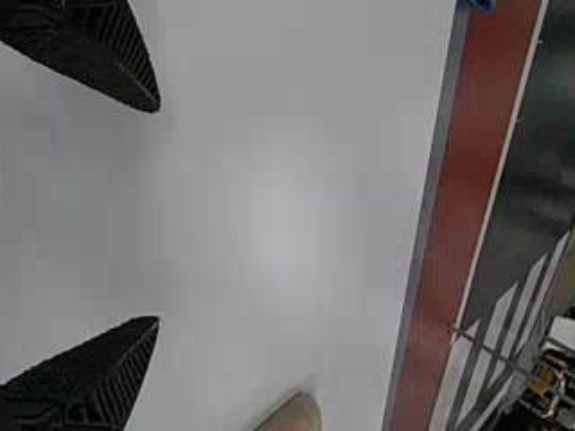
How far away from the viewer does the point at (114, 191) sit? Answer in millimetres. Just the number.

224

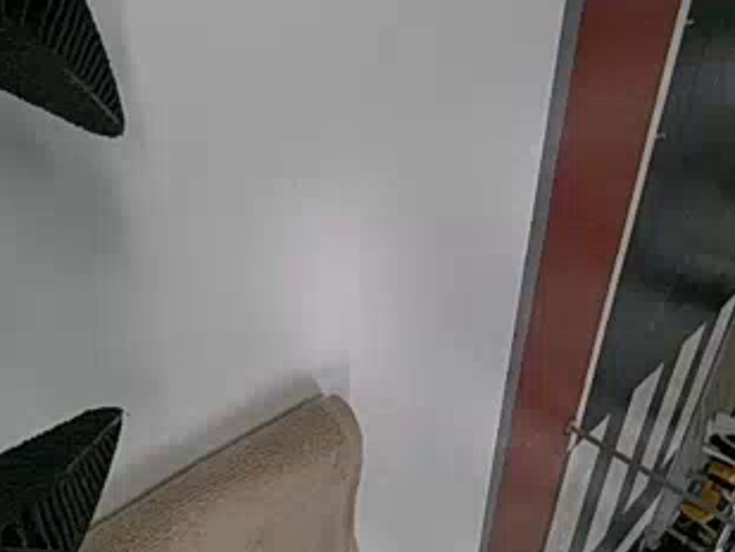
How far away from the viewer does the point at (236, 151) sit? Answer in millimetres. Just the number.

226

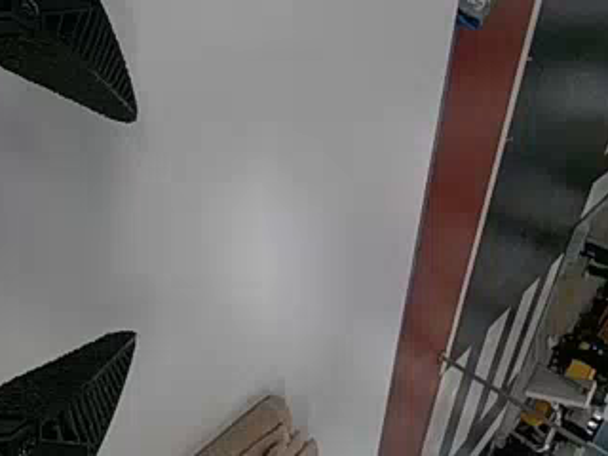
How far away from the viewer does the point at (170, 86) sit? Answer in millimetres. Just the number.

219

